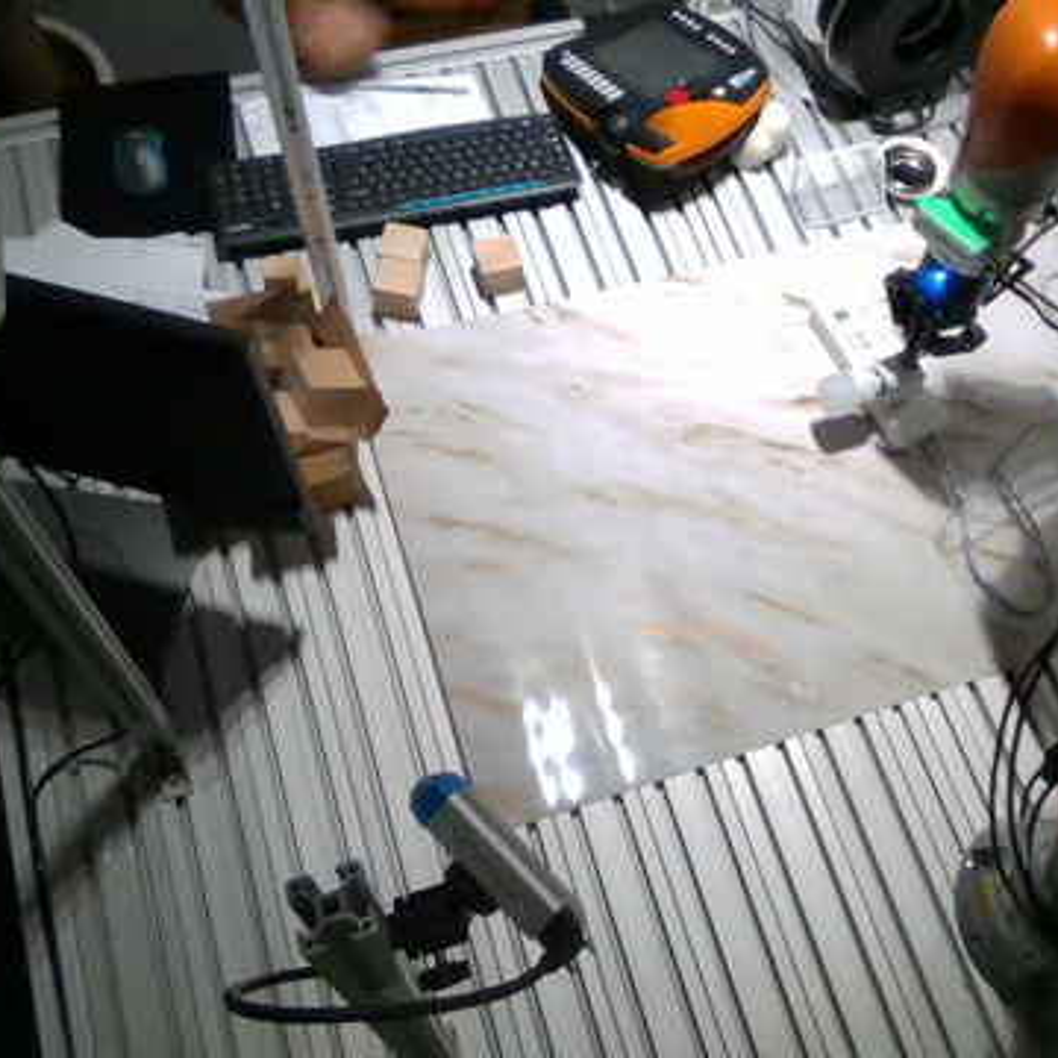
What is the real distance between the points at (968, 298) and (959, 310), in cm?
2.8
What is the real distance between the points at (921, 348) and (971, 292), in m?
0.114
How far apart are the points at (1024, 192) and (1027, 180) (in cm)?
1.5
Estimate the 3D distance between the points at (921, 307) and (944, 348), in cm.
5.1
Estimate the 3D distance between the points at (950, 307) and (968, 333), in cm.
3.5
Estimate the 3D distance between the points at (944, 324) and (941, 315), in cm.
1.8
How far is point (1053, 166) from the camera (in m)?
1.181
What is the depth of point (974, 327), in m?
1.383
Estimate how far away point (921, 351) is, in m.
1.449
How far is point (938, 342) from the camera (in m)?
1.427
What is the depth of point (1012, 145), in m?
1.171
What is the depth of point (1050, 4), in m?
1.114
